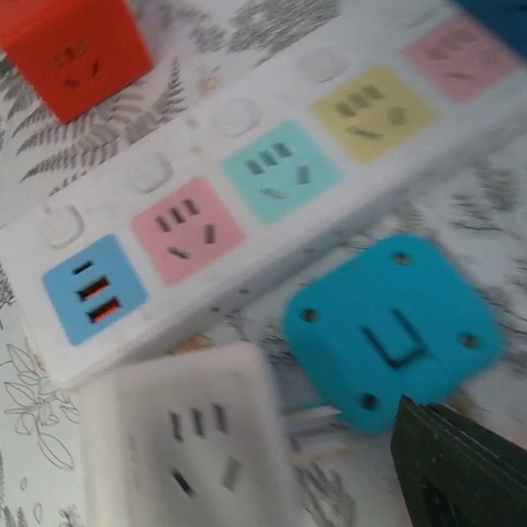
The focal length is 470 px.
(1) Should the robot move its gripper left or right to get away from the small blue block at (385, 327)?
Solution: left
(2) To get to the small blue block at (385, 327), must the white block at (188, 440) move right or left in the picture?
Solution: right
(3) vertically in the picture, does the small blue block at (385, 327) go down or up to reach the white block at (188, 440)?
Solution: down
